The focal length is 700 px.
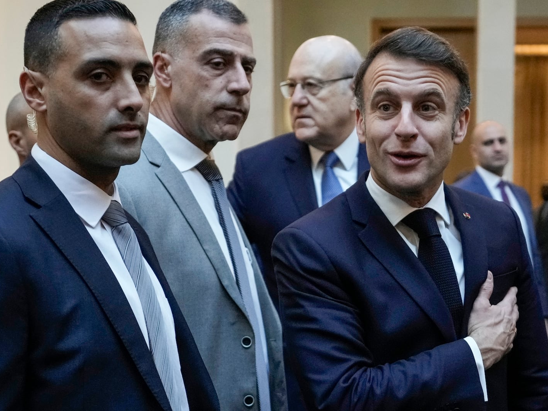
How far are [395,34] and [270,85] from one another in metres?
4.50

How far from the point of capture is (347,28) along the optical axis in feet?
27.2

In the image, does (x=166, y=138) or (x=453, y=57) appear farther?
(x=166, y=138)

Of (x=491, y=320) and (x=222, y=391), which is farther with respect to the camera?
(x=222, y=391)

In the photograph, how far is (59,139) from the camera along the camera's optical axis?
1.57 m

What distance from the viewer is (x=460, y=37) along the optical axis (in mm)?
8386

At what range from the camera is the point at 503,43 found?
6816 mm

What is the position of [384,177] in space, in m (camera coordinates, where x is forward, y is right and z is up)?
(1.90, 0.30, 0.08)

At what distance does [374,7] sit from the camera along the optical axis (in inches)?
327

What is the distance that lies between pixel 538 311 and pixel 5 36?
5.46m

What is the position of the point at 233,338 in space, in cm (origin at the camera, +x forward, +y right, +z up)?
(220, -13, -42)

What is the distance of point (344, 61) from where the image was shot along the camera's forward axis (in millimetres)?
3260

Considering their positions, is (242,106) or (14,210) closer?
(14,210)

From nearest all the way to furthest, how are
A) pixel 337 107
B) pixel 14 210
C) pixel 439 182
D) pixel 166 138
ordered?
pixel 14 210 < pixel 439 182 < pixel 166 138 < pixel 337 107

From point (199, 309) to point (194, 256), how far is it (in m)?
0.16

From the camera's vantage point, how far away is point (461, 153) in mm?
8606

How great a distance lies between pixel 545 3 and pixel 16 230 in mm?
8376

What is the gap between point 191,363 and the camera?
5.75 ft

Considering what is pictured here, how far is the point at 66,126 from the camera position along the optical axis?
5.11 ft

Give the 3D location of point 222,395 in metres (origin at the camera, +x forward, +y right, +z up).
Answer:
(2.16, -0.16, -0.59)

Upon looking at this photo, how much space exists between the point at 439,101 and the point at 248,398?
1075 millimetres

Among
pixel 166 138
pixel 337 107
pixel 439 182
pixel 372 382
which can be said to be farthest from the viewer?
pixel 337 107

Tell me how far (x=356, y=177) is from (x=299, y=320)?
4.74ft
